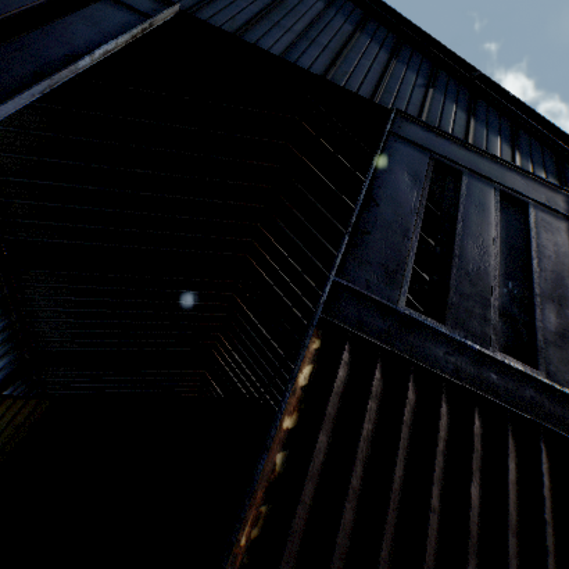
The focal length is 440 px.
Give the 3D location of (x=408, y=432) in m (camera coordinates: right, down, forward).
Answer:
(1.55, 1.77, 5.75)

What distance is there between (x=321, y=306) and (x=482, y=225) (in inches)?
163

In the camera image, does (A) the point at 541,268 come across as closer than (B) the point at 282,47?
Yes

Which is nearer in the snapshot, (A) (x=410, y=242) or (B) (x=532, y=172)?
(A) (x=410, y=242)

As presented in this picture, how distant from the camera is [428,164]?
896cm

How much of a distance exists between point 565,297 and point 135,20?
10.2 metres

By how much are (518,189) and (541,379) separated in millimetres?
4626

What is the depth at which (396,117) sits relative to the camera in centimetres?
966

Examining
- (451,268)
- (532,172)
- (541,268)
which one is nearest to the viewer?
(451,268)

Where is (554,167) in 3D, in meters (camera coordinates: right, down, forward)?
(6.89, -3.01, 10.74)

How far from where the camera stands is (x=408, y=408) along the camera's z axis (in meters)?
5.89

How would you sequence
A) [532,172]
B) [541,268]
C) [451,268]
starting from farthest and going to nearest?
[532,172]
[541,268]
[451,268]

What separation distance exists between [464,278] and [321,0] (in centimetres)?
1023

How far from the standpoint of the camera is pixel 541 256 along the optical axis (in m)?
8.33

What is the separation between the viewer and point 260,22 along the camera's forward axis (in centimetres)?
1073

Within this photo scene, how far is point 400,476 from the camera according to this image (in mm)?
5427

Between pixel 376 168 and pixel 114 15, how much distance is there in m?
6.45

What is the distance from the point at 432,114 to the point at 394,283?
5913mm

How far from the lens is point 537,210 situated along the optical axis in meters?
9.15

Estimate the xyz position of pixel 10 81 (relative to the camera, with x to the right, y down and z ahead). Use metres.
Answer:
(-4.49, -3.36, 7.04)

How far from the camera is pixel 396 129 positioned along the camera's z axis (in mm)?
9370

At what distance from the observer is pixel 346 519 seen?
198 inches
